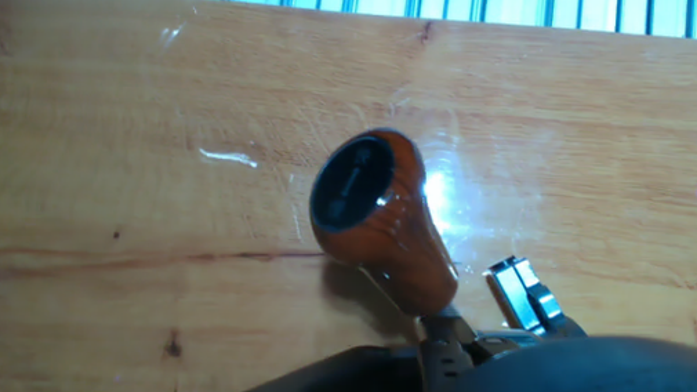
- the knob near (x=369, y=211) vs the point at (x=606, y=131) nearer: The knob near (x=369, y=211).
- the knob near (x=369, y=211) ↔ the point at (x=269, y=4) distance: 11.1 inches.
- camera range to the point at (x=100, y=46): 17.7 inches.
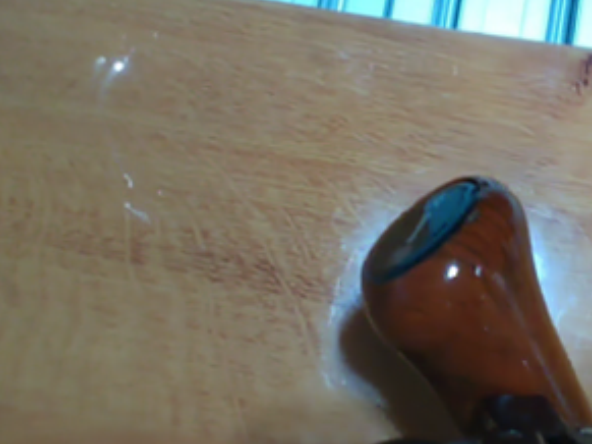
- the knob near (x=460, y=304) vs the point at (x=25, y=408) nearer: The knob near (x=460, y=304).
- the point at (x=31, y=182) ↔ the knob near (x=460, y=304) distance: 8.2 inches.
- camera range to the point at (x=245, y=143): 13.9 inches.
